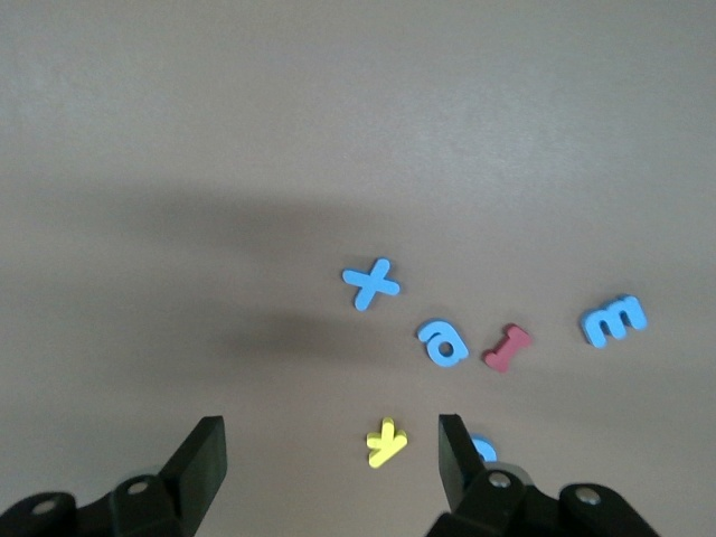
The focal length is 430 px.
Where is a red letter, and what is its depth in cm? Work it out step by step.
Position in the image: (505, 348)
Edges: (489, 366), (523, 329)
Apparent size = sqrt((523 - 489)**2 + (366 - 329)**2) = 50 px
Actual size ~ 3.3 cm
Depth = focal length * actual size / apparent size = 430 * 3.3 / 50 = 28.4 cm
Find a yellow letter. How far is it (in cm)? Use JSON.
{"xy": [386, 445], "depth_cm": 30.4}
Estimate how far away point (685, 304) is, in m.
0.281
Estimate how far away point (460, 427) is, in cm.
13.8
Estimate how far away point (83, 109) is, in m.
0.270
